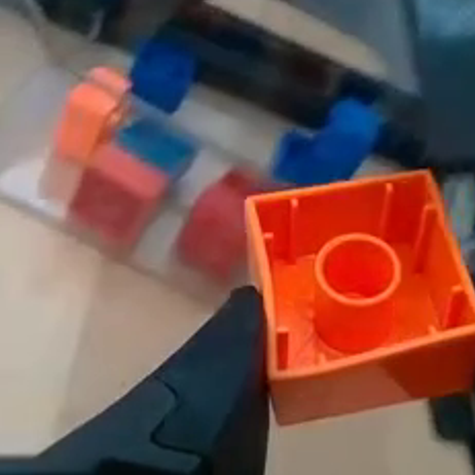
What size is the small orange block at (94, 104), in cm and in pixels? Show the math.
Real span ≈ 4.9 cm
Opposite edges: (76, 159), (107, 68)
Span in the image = √((107 - 76)² + (159 - 68)²) = 96 px
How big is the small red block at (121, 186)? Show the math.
Real span ≈ 3.7 cm
Opposite edges: (95, 231), (138, 159)
Span in the image = √((138 - 95)² + (231 - 159)²) = 84 px
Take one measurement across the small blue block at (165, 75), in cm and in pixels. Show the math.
Real span ≈ 3.5 cm
Opposite edges: (135, 60), (188, 87)
Span in the image = √((188 - 135)² + (87 - 60)²) = 59 px
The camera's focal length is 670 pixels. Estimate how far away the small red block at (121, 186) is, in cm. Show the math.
Distance = focal length · real span / span in the image = 670 · 3.7 / 84 = 29.5 cm
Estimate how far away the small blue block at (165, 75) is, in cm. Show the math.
Distance = focal length · real span / span in the image = 670 · 3.5 / 59 = 39.7 cm
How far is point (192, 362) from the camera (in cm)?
7.8
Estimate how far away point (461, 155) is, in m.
0.093
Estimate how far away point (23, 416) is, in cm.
22.9
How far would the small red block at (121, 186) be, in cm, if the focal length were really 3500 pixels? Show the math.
Distance = focal length · real span / span in the image = 3500 · 3.7 / 84 = 154.2 cm
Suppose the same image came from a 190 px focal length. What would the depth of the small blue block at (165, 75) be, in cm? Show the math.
Distance = focal length · real span / span in the image = 190 · 3.5 / 59 = 11.3 cm
